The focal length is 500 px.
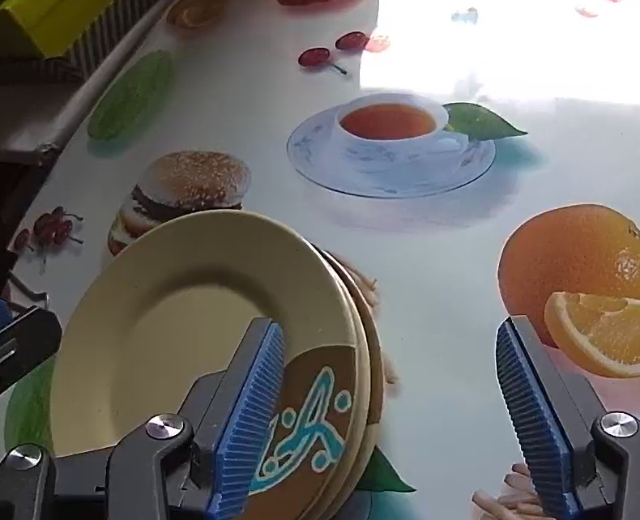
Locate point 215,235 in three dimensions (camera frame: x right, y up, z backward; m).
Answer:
(-0.046, 0.010, -0.213)

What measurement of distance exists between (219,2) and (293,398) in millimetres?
350

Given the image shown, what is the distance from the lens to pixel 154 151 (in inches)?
12.26

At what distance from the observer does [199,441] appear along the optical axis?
80mm

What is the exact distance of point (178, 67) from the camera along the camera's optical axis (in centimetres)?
35.0

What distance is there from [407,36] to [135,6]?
30.4 centimetres

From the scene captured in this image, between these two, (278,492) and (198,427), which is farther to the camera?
(278,492)

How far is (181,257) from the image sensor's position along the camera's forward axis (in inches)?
8.61

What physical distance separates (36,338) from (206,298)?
0.08m

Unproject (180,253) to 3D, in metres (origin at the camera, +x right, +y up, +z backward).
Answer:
(-0.063, 0.002, -0.219)

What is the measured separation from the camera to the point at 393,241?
0.22m

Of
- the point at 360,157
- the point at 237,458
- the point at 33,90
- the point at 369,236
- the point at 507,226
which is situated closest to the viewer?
the point at 237,458

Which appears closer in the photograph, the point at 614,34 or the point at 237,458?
the point at 237,458

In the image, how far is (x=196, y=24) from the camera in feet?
1.23

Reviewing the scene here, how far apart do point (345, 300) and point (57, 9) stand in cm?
42.7

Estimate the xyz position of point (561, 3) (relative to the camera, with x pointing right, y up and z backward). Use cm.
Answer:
(14.5, 15.5, -24.8)

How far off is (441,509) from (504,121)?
17.7 centimetres

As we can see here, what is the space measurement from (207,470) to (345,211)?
171mm

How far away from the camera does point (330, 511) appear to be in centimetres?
15.7

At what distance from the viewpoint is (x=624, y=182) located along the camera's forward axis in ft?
0.61

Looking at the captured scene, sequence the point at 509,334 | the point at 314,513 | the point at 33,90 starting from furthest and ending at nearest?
the point at 33,90, the point at 314,513, the point at 509,334

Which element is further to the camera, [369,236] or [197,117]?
[197,117]

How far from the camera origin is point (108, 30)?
411 mm
